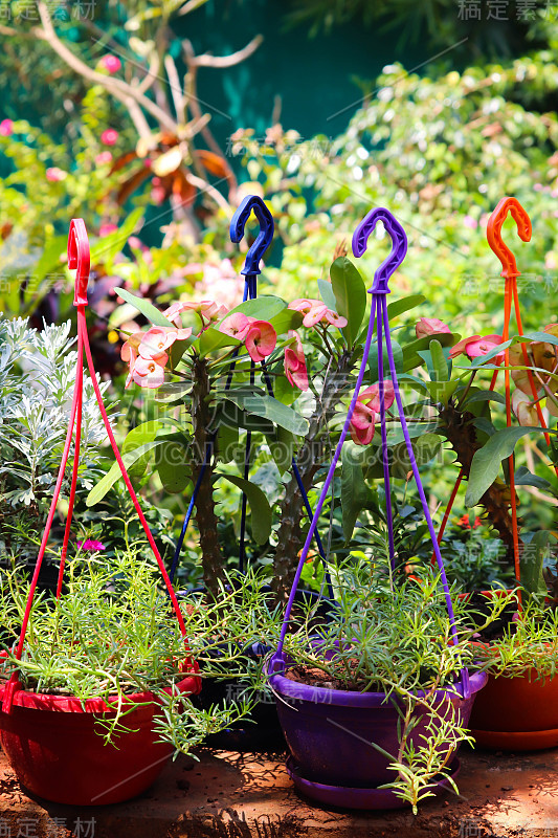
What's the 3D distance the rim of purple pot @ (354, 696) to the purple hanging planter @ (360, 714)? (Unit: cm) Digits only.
1.9
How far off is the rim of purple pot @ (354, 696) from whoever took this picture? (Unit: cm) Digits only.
110.2
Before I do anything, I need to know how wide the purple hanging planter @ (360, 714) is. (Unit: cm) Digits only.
16.8
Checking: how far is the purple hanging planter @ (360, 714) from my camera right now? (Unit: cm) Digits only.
110.1
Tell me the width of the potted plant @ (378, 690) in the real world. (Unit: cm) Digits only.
20.0
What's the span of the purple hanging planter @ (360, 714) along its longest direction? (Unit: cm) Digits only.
57.6
